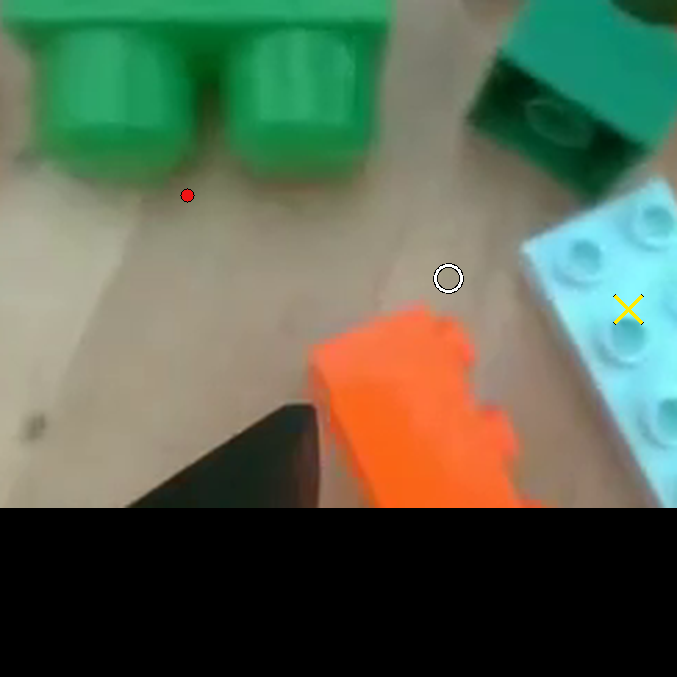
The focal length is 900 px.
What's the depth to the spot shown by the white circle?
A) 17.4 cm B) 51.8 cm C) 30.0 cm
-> A)
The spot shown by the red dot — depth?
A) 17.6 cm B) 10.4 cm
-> A)
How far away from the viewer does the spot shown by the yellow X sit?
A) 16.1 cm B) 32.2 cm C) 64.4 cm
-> A)
